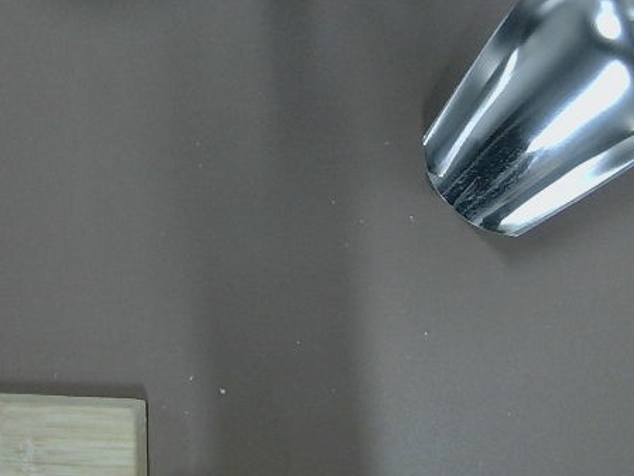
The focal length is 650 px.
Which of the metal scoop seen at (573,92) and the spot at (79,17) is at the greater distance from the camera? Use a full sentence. Given the metal scoop seen at (573,92) and the spot at (79,17), the farther one from the lens is the spot at (79,17).
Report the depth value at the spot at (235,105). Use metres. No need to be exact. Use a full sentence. The distance between the lens and the spot at (235,105) is 0.37 m.
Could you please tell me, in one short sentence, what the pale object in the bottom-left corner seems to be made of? It seems to be made of wood or bamboo.
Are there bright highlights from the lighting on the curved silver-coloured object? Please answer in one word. Yes
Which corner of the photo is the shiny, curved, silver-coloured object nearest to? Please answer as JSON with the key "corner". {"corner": "top right"}
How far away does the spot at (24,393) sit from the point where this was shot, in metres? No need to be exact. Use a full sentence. In this image, the depth of the spot at (24,393) is roughly 0.39 m.
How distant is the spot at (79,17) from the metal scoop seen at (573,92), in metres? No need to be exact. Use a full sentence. In the real scene, the metal scoop seen at (573,92) and the spot at (79,17) are separated by 0.28 m, point to point.
